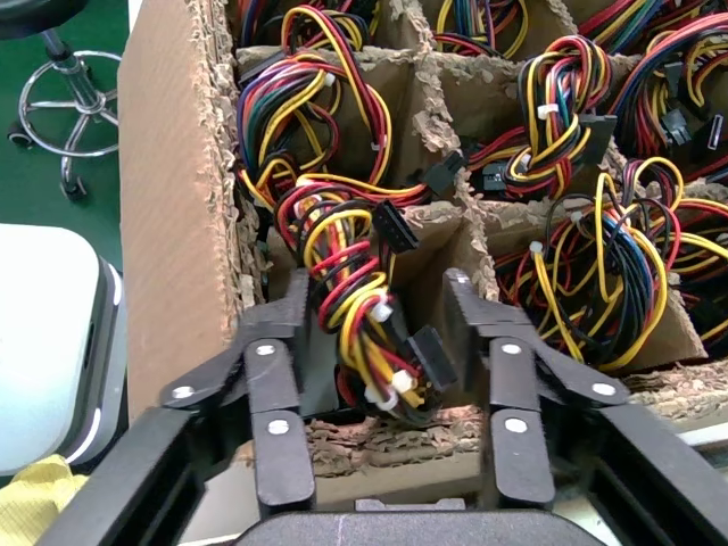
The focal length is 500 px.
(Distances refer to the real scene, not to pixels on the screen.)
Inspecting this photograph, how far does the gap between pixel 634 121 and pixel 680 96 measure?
0.03 metres

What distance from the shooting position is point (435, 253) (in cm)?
23.4

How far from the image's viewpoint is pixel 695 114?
0.904 ft

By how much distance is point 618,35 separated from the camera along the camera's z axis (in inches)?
11.20

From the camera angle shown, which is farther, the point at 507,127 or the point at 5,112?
the point at 5,112

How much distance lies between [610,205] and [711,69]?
0.12 m

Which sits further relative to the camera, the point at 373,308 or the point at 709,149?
the point at 709,149

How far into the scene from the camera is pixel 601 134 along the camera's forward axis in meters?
0.22

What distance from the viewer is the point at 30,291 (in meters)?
0.88

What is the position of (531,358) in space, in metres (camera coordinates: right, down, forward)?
(0.033, 0.017, 0.100)

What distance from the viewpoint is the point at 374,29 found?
271 mm

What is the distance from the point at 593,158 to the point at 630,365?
0.09 m

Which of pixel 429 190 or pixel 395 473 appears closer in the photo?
pixel 395 473

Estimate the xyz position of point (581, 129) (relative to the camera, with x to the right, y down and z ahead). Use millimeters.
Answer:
(94, -62, 218)

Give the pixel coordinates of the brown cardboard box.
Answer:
(179, 172)

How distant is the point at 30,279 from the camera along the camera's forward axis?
35.05 inches

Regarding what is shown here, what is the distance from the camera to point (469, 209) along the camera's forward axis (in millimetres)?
218

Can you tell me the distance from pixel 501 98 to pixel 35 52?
1496 mm
